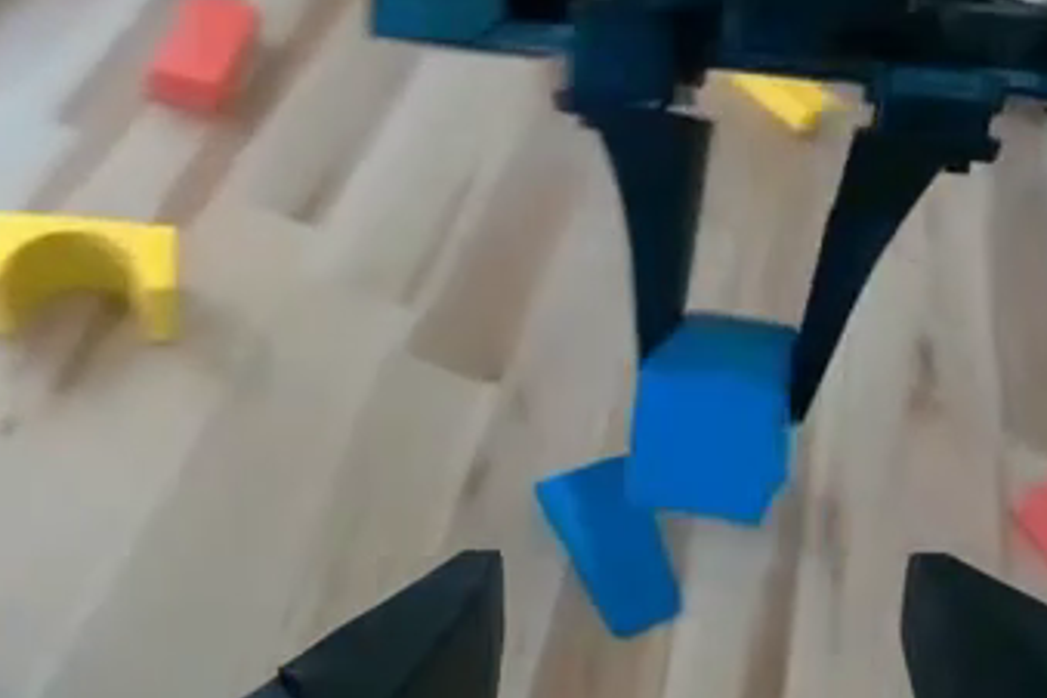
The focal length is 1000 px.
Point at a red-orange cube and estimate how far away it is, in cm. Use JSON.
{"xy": [196, 78], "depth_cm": 41.5}
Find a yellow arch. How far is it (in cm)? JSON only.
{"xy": [44, 254], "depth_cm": 33.9}
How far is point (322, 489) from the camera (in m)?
0.348
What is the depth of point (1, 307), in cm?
33.4
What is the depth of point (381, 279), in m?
0.405
